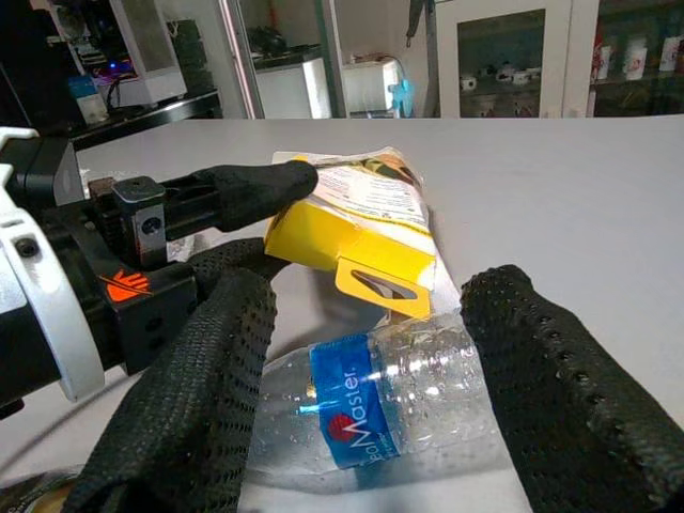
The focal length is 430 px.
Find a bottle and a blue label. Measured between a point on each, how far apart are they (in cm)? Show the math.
Bottle: pixel (357, 401), depth ≈ 16.2 cm
Blue label: pixel (355, 428), depth ≈ 16.2 cm
Gap in the image plane ≈ 1.0 cm
Depth gap = 16.2 - 16.2 = 0.0 cm
Total distance = sqrt(gap in the image plane^2 + depth gap^2) = sqrt(1.0^2 + 0.0^2) = 1.0 cm
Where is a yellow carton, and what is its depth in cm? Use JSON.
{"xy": [359, 229], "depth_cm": 21.8}
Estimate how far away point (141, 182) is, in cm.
15.0
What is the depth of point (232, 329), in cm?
7.6
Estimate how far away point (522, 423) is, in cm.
7.6
